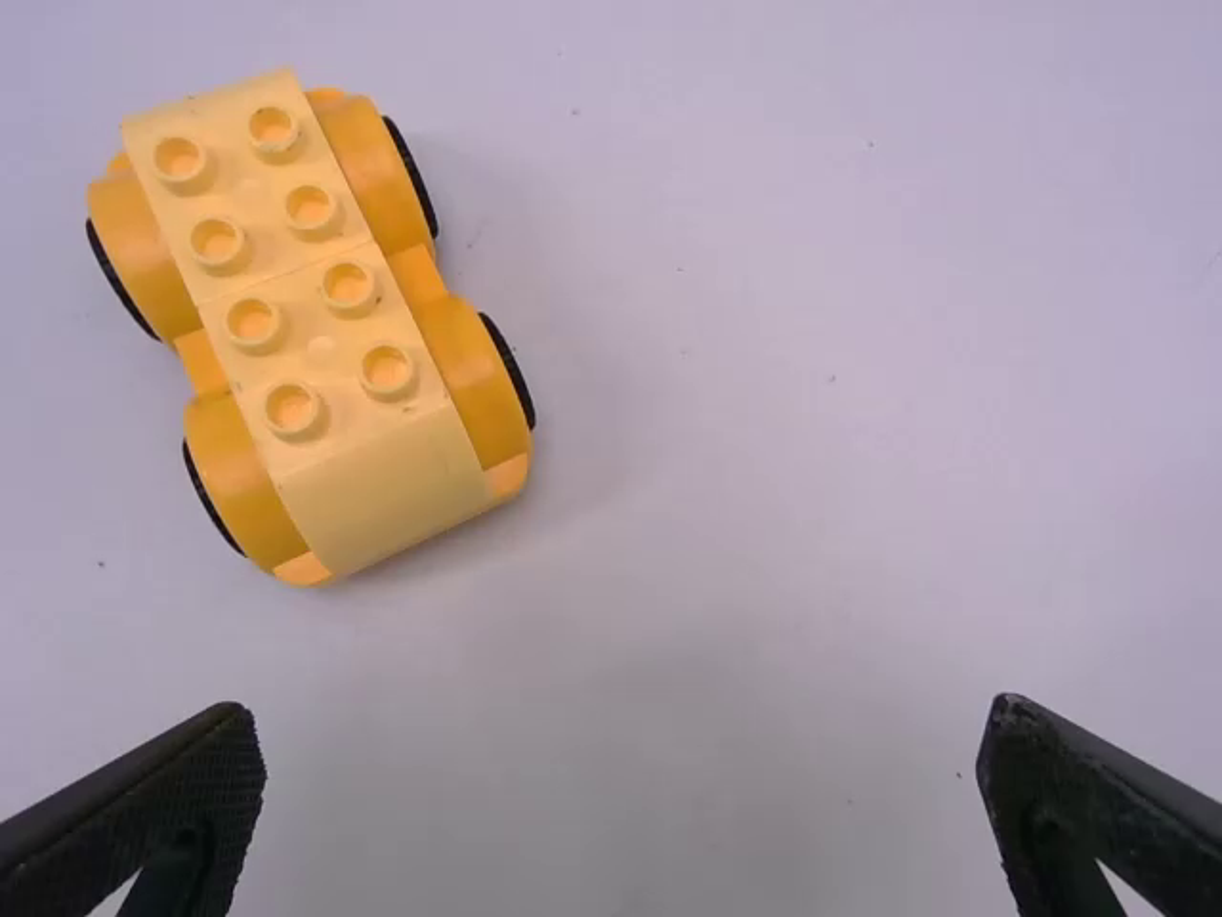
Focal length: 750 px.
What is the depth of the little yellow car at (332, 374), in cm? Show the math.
Real span ≈ 8.8 cm
Edges: (205, 93), (410, 546)
Span in pixels = √((410 - 205)² + (546 - 93)²) = 497 px
Distance from the camera = focal length · real span / span in pixels = 750 · 8.8 / 497 = 13.3 cm
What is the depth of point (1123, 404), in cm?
18.8
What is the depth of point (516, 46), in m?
0.186
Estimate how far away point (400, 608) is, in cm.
15.5
